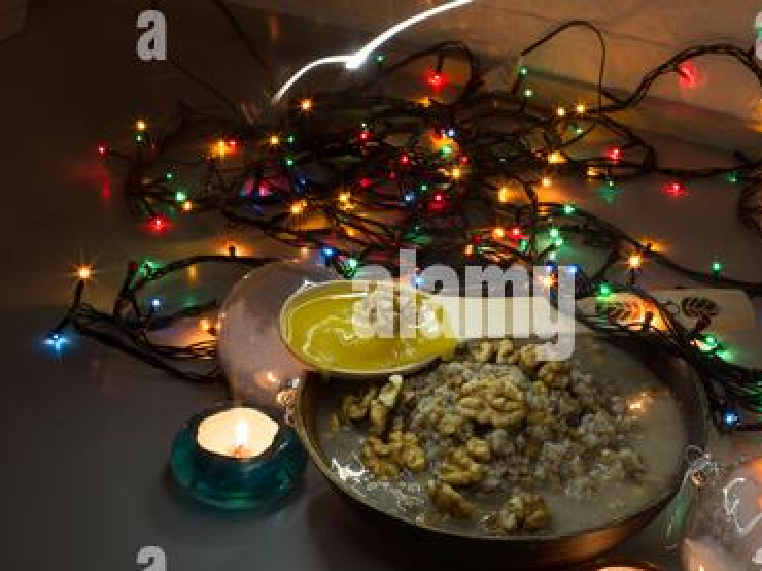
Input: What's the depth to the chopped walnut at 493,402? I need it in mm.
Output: That's 790 millimeters.
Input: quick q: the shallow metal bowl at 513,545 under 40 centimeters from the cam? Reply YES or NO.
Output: NO
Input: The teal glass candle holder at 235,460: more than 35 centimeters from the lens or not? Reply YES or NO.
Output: YES
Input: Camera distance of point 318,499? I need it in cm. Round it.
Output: Close to 81 centimeters.
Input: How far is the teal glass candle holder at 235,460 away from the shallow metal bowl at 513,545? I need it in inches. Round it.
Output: They're about 6 inches apart.
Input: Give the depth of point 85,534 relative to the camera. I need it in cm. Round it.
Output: Approximately 79 centimeters.
